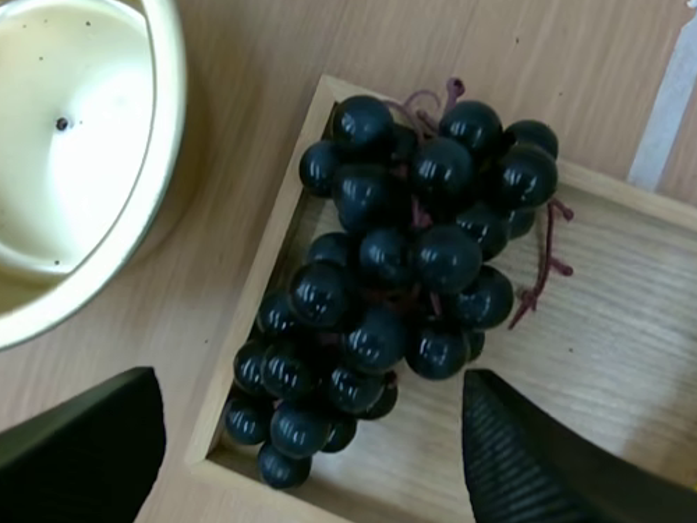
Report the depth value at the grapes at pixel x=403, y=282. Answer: about 0.166 metres
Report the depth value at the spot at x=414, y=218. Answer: about 0.174 metres
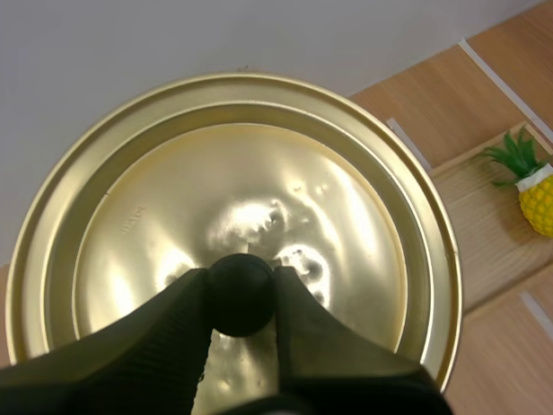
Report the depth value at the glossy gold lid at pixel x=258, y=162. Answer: about 0.153 metres
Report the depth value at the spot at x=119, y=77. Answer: about 0.271 metres
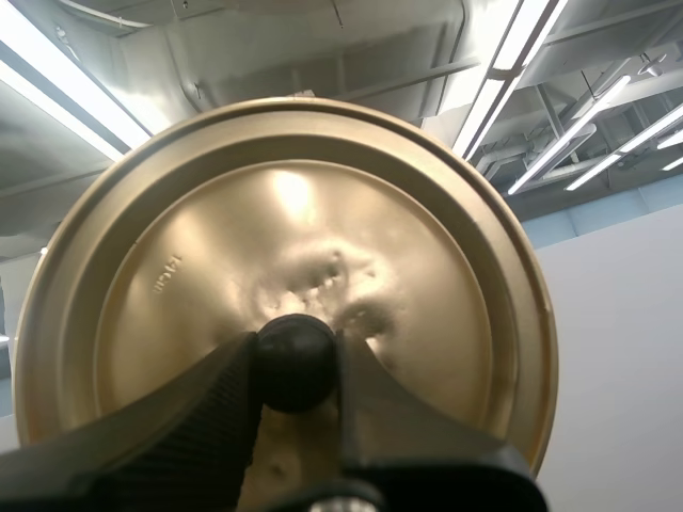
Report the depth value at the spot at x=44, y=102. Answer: about 1.611 metres
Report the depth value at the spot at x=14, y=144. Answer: about 2.229 metres
